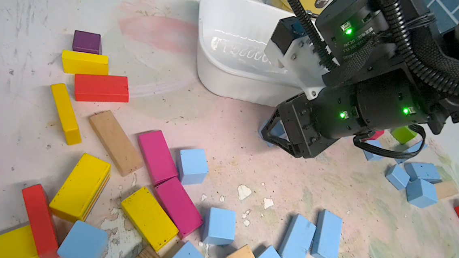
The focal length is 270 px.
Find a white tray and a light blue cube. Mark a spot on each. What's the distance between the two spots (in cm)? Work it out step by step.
White tray: pixel (237, 22), depth: about 45.6 cm
Light blue cube: pixel (83, 246), depth: about 23.9 cm
Gap across the image: about 30.4 cm
Depth gap = 45.6 - 23.9 = 21.7 cm
Total distance = sqrt(gap across the image^2 + depth gap^2) = sqrt(30.4^2 + 21.7^2) = 37.4 cm
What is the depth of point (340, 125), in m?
0.270
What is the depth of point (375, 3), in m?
0.185
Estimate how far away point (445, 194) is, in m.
0.479
